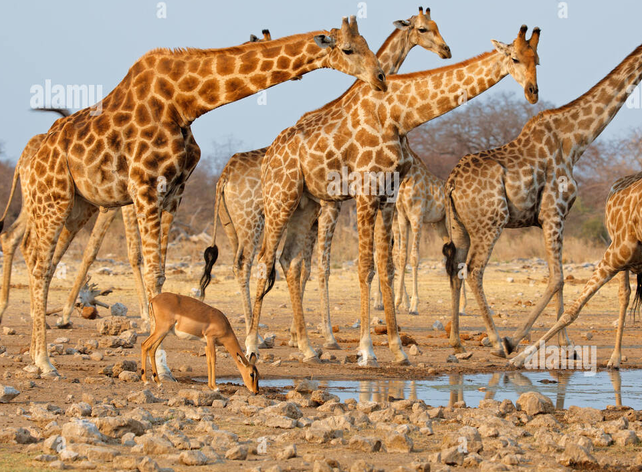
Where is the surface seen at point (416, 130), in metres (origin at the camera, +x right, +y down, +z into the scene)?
(4.03, -4.42, 40.75)

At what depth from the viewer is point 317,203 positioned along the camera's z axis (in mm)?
11311

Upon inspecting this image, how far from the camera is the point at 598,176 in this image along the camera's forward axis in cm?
4521

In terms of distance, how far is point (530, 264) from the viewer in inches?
1049

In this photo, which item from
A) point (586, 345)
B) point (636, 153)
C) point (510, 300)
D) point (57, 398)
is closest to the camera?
point (57, 398)

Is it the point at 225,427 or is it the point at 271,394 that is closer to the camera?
the point at 225,427

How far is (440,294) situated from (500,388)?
10.5m

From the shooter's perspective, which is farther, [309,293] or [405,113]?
[309,293]

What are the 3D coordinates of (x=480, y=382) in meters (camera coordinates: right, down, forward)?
(1.49, 1.37, 9.08)

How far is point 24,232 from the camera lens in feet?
41.6

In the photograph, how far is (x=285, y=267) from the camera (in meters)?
11.3

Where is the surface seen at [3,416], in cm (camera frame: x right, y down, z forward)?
(-219, 125, 687)

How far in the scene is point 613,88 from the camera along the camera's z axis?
1170cm

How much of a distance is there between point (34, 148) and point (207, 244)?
1810 cm

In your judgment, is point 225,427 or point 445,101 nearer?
point 225,427

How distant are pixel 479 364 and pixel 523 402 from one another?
9.76 feet

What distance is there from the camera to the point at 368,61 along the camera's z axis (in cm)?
885

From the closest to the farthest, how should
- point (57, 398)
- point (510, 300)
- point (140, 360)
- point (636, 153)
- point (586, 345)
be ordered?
point (57, 398), point (140, 360), point (586, 345), point (510, 300), point (636, 153)

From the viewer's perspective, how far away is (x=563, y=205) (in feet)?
37.2

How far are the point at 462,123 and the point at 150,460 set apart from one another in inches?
1442

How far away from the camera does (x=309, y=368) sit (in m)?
9.89

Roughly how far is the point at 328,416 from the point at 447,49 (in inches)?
291

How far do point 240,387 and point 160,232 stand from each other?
156 centimetres
